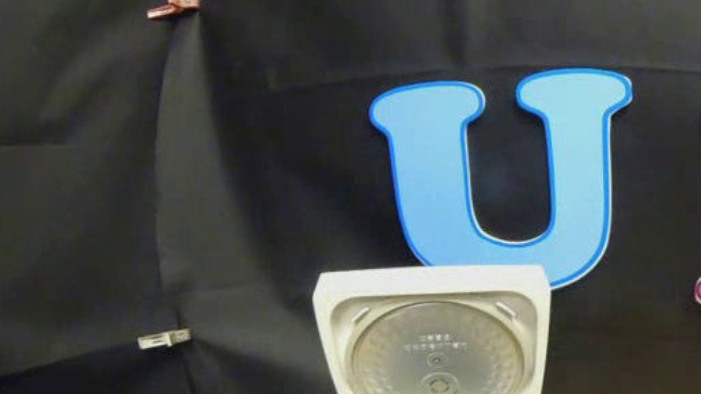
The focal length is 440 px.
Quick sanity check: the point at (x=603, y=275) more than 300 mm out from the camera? Yes
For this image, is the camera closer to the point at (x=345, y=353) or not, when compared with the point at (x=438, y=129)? Yes
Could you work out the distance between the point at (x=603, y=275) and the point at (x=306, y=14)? ~624 mm
